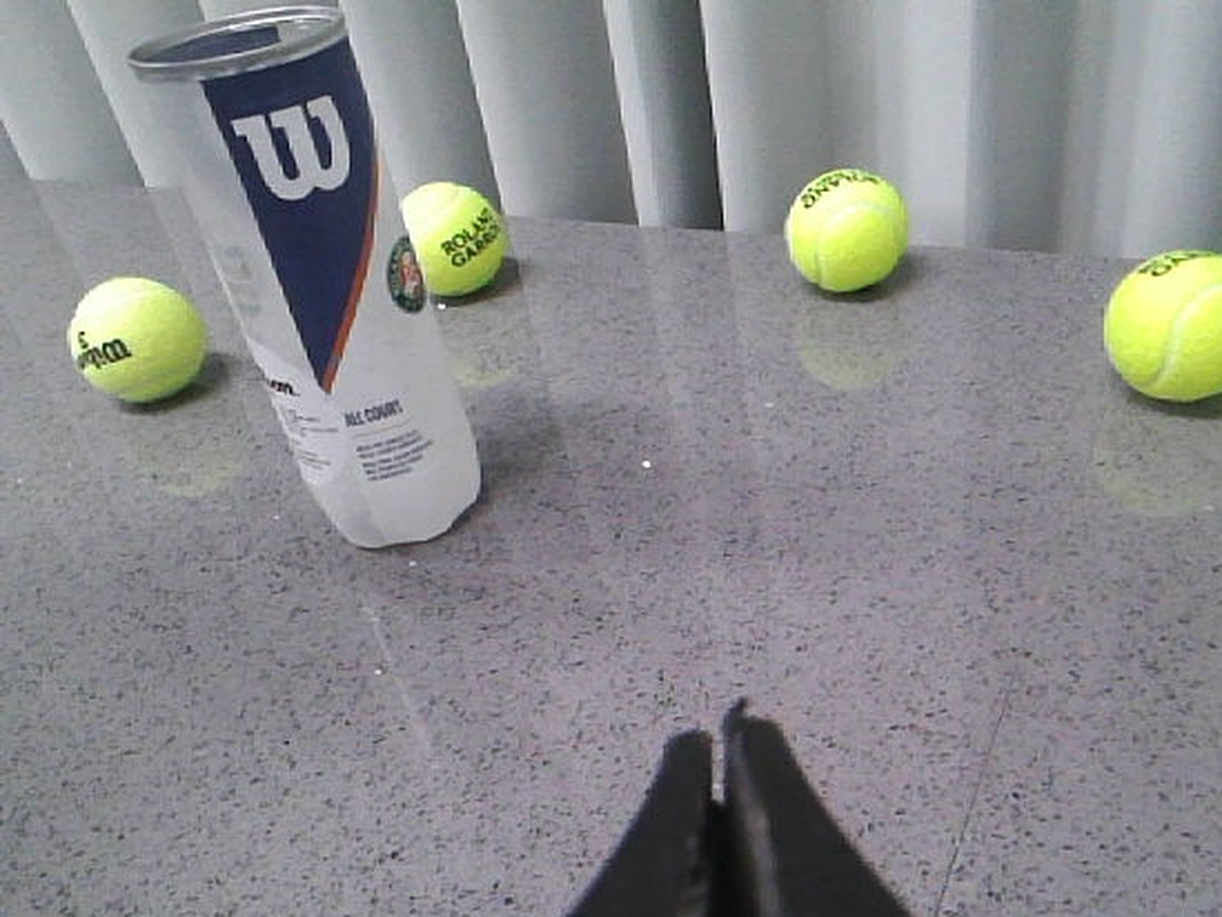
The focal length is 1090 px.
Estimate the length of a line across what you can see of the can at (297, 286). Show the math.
True size ≈ 6.6 cm
Edge pixels: (235, 307), (410, 249)
Size in pixels = √((410 - 235)² + (307 - 249)²) = 184 px
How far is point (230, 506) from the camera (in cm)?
52.4
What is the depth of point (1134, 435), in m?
0.490
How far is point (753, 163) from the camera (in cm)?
69.8
